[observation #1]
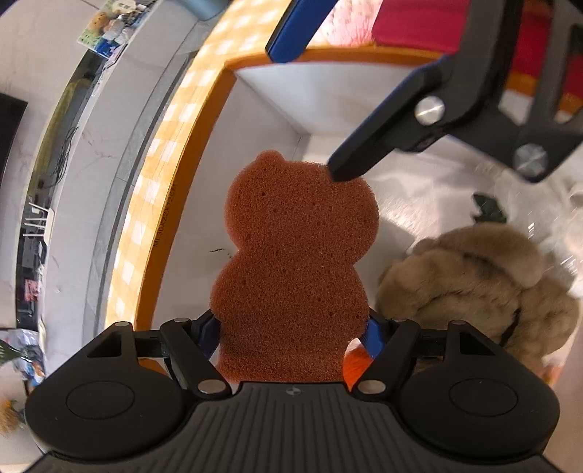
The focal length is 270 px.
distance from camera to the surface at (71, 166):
1033 mm
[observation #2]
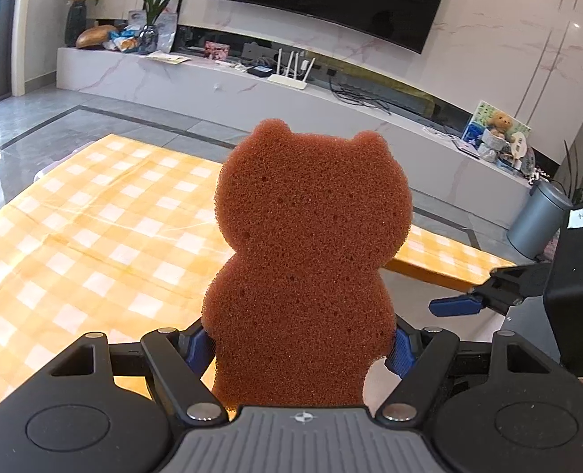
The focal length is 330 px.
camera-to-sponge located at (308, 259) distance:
103 mm
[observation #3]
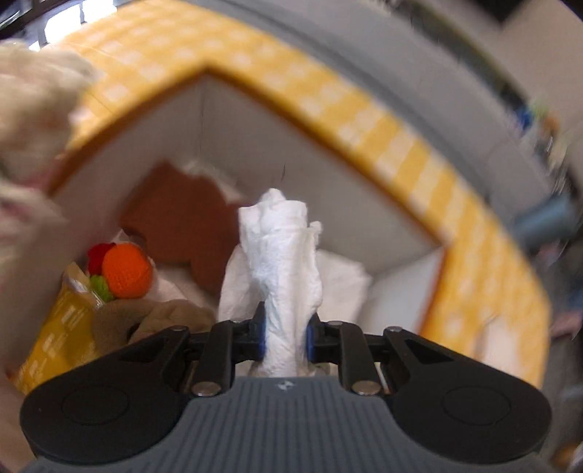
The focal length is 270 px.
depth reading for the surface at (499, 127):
1030 mm
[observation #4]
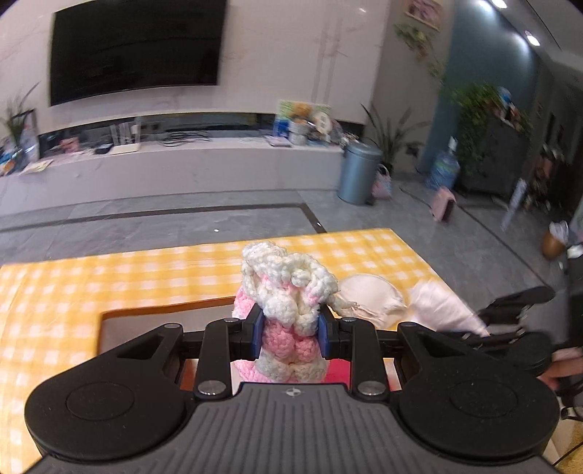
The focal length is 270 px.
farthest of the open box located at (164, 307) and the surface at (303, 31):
The surface at (303, 31)
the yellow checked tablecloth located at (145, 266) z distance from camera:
525 mm
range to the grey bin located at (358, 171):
1731 mm
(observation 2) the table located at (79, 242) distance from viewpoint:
364 mm
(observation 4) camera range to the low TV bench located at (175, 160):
1516 mm
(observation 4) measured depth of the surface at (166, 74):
1298 mm
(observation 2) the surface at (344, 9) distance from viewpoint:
1378 mm
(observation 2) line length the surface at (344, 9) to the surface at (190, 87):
917 mm
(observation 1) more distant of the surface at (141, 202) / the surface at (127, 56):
The surface at (127, 56)
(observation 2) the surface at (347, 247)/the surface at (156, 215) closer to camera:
The surface at (347, 247)
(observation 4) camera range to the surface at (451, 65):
1799 mm
